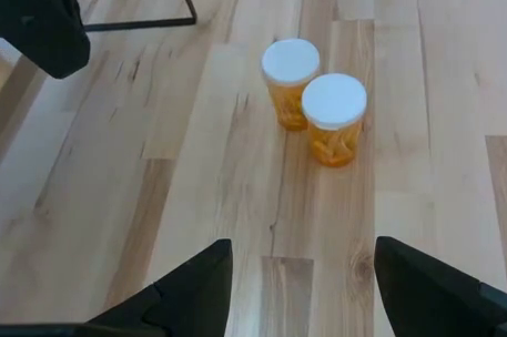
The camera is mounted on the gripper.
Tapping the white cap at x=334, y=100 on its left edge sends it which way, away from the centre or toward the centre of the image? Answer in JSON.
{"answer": "away from the centre"}
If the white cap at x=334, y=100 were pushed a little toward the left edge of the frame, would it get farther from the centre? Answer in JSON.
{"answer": "no"}
